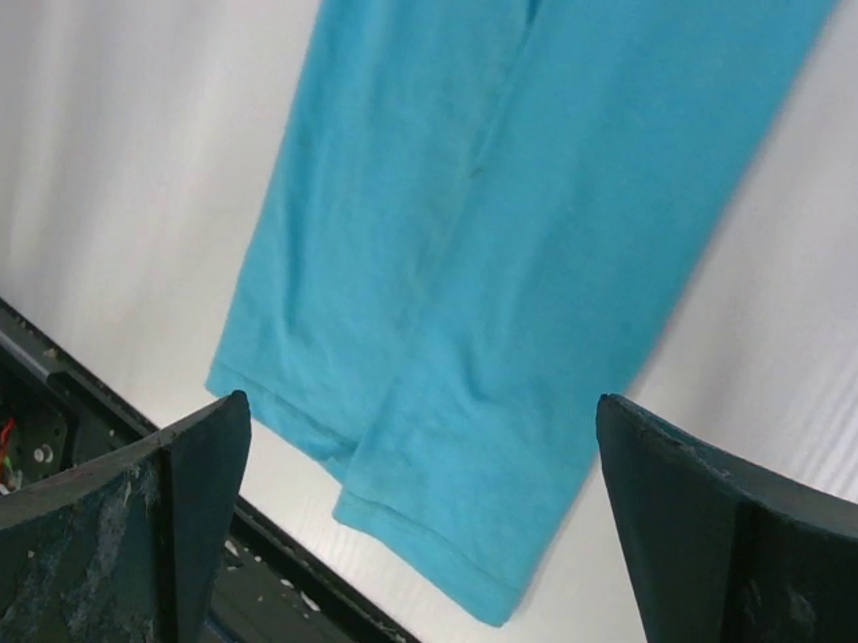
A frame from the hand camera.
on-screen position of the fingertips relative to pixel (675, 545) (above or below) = Above.
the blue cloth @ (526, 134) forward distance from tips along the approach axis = 13.5 cm.
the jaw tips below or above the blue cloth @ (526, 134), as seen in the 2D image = Below.
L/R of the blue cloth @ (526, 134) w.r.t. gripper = Right.
